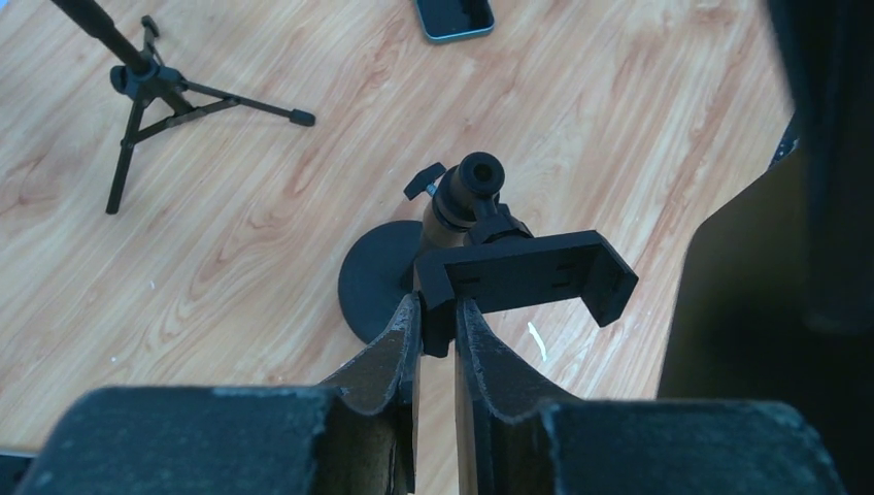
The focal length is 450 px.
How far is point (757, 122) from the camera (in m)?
0.430
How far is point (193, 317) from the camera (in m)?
0.365
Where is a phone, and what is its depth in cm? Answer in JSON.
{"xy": [457, 20], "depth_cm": 43.3}
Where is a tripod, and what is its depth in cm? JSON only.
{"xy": [143, 79], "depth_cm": 32.9}
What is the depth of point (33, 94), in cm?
40.4
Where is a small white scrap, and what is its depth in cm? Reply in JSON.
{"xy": [532, 330], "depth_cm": 37.4}
